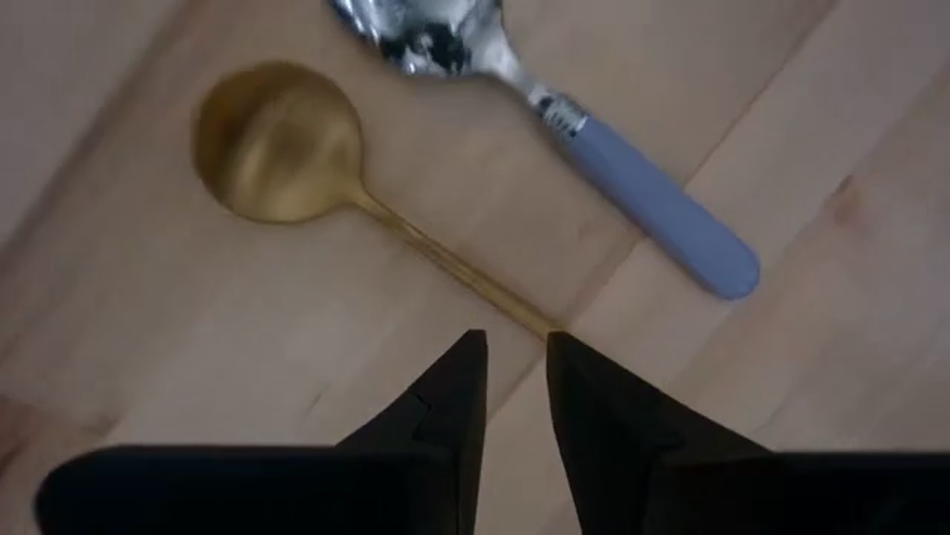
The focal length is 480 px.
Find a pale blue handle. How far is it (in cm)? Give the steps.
Pixel: (680, 225)
Edge pixels: (646, 231), (682, 190)
Size in pixels = √((682 − 646)² + (231 − 190)²) = 55 px
True size ≈ 1.7 cm
Distance from the camera = focal length × true size ÷ size in pixels = 480 × 1.7 ÷ 55 = 14.8 cm
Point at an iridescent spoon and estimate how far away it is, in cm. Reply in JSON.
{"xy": [440, 37], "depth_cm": 12.3}
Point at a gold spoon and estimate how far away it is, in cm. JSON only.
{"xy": [278, 138], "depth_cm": 11.6}
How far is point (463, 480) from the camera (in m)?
0.066
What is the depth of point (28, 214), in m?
0.118
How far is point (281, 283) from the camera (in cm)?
13.6
